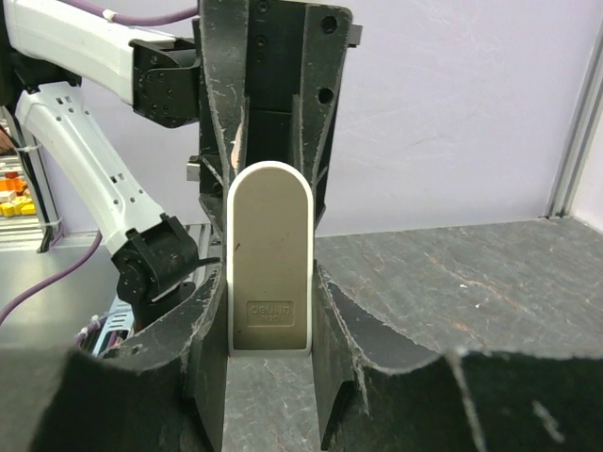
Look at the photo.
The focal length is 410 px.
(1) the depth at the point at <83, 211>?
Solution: approximately 74.2 cm
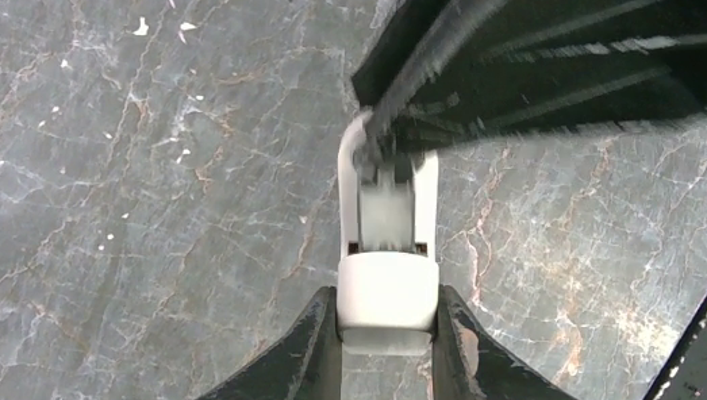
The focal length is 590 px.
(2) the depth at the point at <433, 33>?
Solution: approximately 12.7 cm
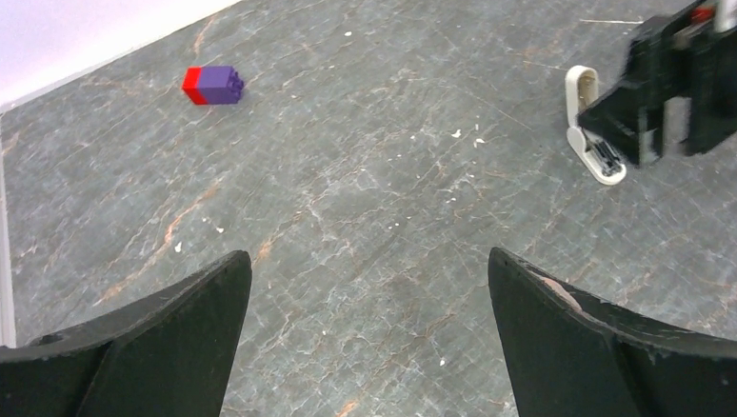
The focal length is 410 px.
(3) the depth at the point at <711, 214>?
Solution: approximately 35.7 cm
